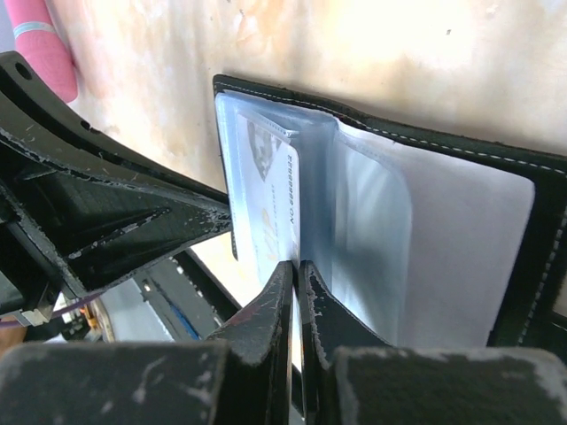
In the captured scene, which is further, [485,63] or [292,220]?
[292,220]

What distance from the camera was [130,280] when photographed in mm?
486

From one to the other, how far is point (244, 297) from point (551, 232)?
0.188 m

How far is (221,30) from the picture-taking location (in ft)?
0.575

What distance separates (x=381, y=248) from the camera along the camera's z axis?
13.5 cm

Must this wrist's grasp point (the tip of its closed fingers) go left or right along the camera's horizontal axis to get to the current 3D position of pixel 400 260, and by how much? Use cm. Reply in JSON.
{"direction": "right", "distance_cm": 3.4}

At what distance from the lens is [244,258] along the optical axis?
7.64 inches

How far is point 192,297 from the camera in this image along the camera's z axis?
327 mm

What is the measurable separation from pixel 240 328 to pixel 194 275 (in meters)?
0.245

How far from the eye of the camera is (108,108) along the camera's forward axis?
355mm

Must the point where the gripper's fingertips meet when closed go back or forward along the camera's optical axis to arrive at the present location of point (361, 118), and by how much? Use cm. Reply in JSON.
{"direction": "back", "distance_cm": 2.5}

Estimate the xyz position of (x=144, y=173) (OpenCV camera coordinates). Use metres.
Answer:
(-0.066, -0.018, 0.187)

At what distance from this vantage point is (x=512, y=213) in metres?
0.092

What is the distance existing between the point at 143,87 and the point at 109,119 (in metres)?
0.111

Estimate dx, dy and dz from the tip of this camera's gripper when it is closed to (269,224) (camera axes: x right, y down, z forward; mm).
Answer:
(-11, -17, 12)

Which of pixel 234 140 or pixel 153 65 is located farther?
pixel 153 65

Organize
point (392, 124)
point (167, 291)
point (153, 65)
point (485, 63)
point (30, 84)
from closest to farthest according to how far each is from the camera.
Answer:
1. point (485, 63)
2. point (392, 124)
3. point (30, 84)
4. point (153, 65)
5. point (167, 291)

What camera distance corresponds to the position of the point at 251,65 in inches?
6.52

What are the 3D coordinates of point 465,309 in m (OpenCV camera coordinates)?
(0.055, 0.030, 0.113)

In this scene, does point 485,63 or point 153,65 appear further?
point 153,65

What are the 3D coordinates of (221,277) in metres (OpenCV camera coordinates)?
(-0.042, 0.045, 0.266)

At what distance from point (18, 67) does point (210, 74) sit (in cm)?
8.1

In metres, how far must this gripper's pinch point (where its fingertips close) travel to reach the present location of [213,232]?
0.065

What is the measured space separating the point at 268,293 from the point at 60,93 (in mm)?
380

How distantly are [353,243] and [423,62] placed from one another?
2.72 inches

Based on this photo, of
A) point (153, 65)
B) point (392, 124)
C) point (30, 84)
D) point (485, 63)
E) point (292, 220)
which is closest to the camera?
point (485, 63)

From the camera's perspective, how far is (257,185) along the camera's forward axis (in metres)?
0.158
